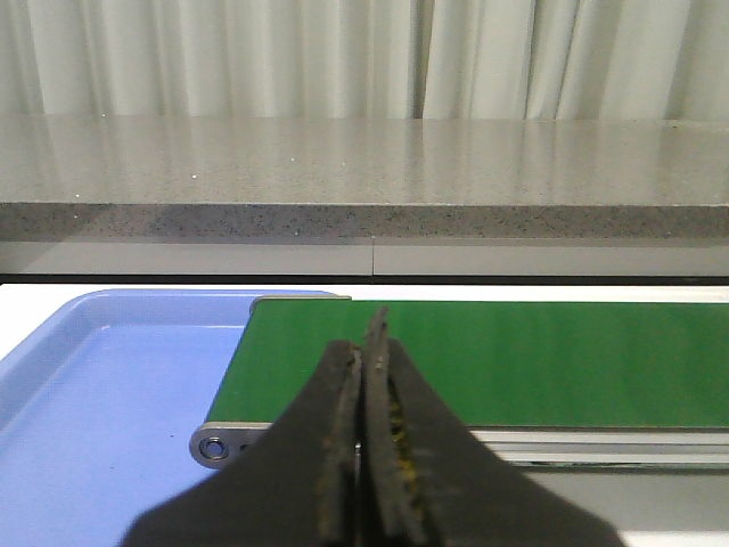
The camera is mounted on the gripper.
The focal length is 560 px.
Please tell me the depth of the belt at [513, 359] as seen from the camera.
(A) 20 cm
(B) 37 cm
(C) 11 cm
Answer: B
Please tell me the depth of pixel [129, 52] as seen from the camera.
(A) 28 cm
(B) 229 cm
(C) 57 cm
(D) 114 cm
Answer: D
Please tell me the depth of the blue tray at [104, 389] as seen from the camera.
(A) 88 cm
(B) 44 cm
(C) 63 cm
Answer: B
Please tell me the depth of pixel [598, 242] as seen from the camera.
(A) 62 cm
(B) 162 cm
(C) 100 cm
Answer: A
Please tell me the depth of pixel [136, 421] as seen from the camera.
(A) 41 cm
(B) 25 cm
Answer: A
